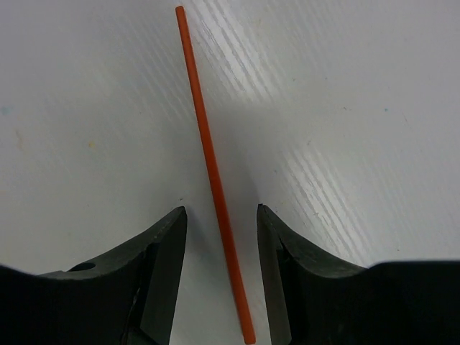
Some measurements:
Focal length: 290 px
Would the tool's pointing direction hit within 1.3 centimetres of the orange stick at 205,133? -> No
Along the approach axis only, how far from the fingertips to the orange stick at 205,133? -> About 3.3 centimetres, forward only.
